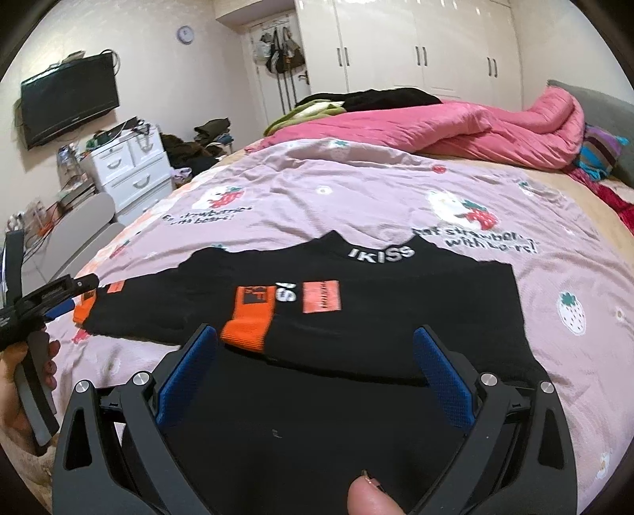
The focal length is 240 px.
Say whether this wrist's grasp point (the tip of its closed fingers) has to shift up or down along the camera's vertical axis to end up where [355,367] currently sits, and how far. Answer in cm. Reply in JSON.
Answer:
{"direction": "down", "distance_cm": 5.9}

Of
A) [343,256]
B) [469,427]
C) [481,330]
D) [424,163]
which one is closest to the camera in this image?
[469,427]

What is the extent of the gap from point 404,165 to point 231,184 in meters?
0.506

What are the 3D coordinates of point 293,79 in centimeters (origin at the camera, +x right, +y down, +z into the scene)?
(-27.2, -230.2, 247.6)

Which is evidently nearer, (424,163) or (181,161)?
(424,163)

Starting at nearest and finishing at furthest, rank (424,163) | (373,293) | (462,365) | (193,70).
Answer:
(462,365)
(373,293)
(424,163)
(193,70)

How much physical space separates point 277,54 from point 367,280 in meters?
3.294

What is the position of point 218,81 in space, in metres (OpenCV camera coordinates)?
(-1.115, -2.049, 2.074)

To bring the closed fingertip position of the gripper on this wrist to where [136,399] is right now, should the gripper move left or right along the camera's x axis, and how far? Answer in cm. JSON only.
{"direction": "left", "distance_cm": 5.6}

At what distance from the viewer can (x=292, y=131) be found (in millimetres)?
858

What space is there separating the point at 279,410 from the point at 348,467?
75mm

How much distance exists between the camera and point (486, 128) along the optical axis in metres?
0.689

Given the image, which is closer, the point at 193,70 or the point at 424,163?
the point at 424,163

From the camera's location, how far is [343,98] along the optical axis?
1.001 metres

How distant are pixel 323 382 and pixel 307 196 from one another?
0.382 m

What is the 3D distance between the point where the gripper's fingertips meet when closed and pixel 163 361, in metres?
0.081

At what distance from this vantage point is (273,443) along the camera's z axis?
0.480 ft

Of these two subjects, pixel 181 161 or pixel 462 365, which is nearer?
pixel 462 365

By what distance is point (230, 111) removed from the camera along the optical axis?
2417 mm

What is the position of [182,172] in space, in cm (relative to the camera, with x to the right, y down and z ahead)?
(-93.0, -61.6, 144.3)

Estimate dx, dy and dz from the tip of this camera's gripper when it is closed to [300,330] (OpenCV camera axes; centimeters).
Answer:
(-1.6, 3.4, 10.9)

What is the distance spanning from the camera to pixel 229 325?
0.245m

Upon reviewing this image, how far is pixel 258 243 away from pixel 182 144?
1669mm

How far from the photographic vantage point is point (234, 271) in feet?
1.064

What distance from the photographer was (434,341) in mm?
92

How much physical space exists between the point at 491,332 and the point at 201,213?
23.47 inches

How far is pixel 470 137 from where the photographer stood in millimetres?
711
